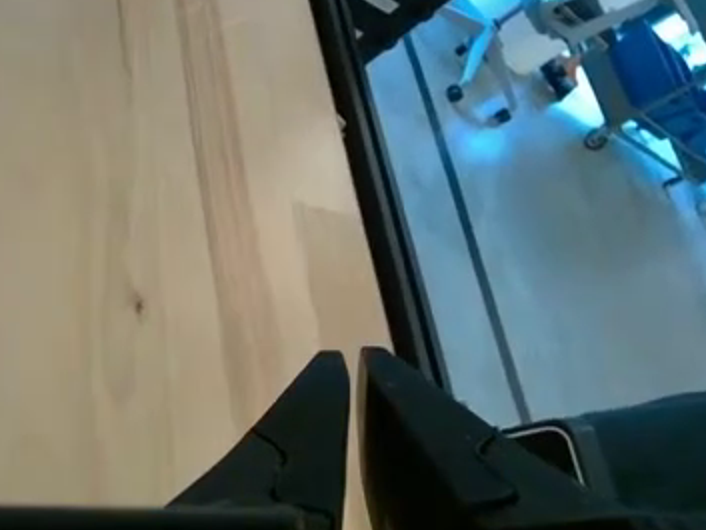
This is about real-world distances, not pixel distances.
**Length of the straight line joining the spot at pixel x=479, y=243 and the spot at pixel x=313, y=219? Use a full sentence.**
As the crow flies, the spot at pixel x=479, y=243 to the spot at pixel x=313, y=219 is 1.774 m.

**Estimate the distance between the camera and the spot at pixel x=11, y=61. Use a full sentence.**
By my estimate, the spot at pixel x=11, y=61 is 0.191 m from the camera.

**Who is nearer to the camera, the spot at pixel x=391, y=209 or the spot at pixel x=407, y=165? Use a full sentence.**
Of the spot at pixel x=391, y=209 and the spot at pixel x=407, y=165, the shallower in depth is the spot at pixel x=391, y=209.

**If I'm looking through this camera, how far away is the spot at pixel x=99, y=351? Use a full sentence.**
The estimated depth of the spot at pixel x=99, y=351 from the camera is 0.178 m.

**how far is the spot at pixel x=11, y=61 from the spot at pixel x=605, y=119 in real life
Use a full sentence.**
The distance of the spot at pixel x=605, y=119 from the spot at pixel x=11, y=61 is about 3.297 m.

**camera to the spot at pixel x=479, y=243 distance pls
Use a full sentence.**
The depth at the spot at pixel x=479, y=243 is 2.007 m.

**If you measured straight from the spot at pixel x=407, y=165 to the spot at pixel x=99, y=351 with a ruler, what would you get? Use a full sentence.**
The estimated distance from the spot at pixel x=99, y=351 to the spot at pixel x=407, y=165 is 1.744 m.

